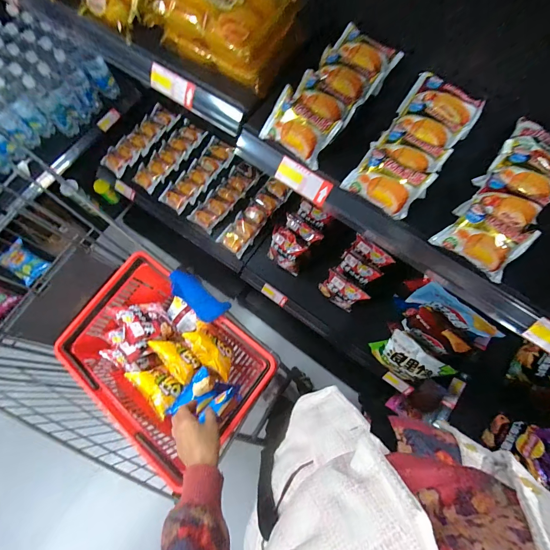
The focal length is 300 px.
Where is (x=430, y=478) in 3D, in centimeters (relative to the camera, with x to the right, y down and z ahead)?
(13.4, 17.6, 26.3)

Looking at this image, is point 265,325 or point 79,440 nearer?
point 79,440

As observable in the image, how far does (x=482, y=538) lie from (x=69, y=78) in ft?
4.625

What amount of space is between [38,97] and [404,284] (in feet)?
4.381

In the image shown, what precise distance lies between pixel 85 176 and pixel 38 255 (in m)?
0.415

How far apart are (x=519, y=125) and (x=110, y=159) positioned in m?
1.140

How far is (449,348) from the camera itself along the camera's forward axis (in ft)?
2.644

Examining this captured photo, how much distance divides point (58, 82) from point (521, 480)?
55.64 inches

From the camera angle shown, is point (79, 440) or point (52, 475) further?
point (52, 475)

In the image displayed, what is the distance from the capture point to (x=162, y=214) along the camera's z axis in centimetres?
106.2

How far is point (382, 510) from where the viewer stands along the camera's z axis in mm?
197

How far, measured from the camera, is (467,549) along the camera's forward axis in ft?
0.662

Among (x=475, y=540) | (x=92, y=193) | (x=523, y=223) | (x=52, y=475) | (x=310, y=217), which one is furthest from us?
(x=52, y=475)

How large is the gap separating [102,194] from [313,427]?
1.303 m

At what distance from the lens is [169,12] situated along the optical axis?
0.454 m

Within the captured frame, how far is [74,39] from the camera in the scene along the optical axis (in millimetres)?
976

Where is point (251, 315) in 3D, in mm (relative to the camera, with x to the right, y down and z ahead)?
(-101, 176, 1313)

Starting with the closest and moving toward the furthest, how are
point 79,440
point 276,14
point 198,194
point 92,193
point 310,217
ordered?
point 276,14 < point 79,440 < point 310,217 < point 198,194 < point 92,193

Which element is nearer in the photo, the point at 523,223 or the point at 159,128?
the point at 523,223

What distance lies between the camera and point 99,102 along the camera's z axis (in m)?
1.126

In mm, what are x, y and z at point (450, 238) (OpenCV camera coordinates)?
(245, -51, 424)

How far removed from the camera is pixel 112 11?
0.497 meters

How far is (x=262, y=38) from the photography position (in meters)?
0.438
